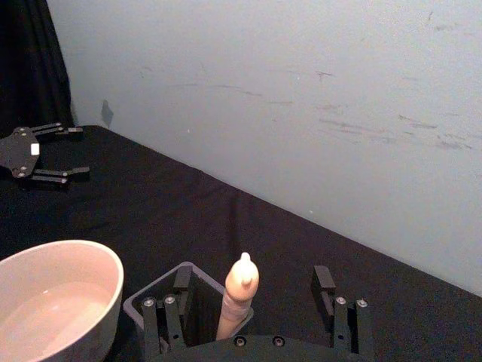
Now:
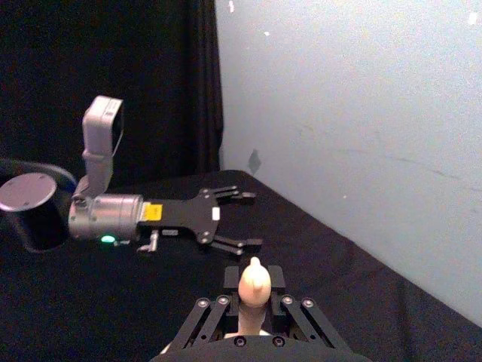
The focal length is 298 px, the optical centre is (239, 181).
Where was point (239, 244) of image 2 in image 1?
[64, 174]
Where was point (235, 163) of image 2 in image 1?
[89, 118]
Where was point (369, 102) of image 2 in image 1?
[191, 35]
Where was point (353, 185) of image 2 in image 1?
[192, 118]
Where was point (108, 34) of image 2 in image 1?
out of view
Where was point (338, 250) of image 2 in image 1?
[186, 179]
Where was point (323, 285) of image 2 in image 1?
[168, 208]
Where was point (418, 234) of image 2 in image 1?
[243, 150]
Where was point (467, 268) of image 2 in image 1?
[276, 169]
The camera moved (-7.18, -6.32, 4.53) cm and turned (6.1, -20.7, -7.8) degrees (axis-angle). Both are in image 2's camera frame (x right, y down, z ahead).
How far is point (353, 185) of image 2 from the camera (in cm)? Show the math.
Same point in image 1: (192, 118)
Lens distortion: small
Corrected for the turn = (192, 118) rotated by (-6.1, 20.7, 7.8) degrees = (307, 152)
Disparity in x = 307 - 353 = -46 px
Pixels from centre = 307 - 239 = 68 px
Depth = (focal length · move right - pixels from centre · move ahead) / disparity = (298 · (-7.18) - 68 · 4.53) / (-46) = (-2139.64 - 308.04) / (-46) = -2447.68 / (-46) = 53.2 cm
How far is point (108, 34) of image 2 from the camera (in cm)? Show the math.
Same point in image 1: out of view, so can't triangulate
Depth by eye ≈ 79.3 cm
